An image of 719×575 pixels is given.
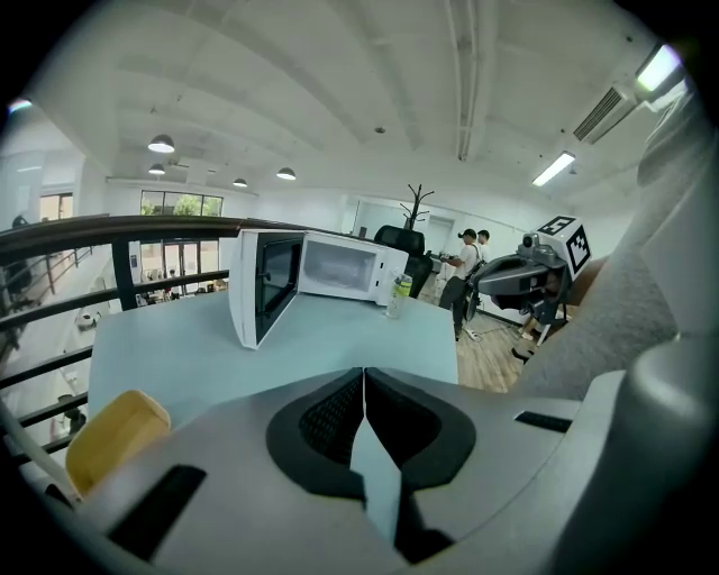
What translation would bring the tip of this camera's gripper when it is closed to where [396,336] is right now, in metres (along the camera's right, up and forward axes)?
(0.104, -0.110, 0.414)

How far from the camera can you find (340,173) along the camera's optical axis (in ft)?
13.841

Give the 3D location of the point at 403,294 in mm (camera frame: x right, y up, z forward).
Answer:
(161, -35, 624)

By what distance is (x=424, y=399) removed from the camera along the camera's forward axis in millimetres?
63

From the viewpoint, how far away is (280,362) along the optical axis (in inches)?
12.48

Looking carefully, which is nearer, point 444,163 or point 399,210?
point 444,163

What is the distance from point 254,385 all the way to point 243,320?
0.126 m

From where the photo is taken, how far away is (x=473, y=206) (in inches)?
125.79

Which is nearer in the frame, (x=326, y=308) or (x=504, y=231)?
(x=326, y=308)

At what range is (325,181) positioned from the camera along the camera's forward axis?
443.7 cm

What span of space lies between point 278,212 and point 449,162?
5.439 metres

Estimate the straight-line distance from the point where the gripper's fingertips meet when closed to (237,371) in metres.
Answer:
0.303

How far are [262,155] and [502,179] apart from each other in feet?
21.717

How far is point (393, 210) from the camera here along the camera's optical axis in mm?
4315

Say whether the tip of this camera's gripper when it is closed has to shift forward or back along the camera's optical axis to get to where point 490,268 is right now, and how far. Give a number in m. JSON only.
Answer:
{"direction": "forward", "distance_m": 0.114}

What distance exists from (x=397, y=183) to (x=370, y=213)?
1140 millimetres

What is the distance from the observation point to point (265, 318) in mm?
352

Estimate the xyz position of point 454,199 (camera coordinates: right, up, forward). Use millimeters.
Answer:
(2125, 1960, 3337)

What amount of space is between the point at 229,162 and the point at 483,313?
28.337 feet

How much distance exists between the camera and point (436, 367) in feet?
1.327

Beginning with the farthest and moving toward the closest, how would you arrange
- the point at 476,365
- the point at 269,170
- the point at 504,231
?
1. the point at 269,170
2. the point at 504,231
3. the point at 476,365

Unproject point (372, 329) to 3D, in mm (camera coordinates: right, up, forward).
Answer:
(37, -143, 536)

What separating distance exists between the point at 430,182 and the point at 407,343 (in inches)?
165.83

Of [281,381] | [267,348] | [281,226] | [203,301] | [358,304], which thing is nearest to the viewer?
[281,381]

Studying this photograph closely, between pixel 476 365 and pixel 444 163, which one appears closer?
pixel 476 365

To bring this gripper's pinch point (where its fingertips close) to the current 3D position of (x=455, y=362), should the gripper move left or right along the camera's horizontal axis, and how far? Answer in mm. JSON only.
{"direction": "right", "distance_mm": 272}

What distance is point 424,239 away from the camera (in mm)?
1082
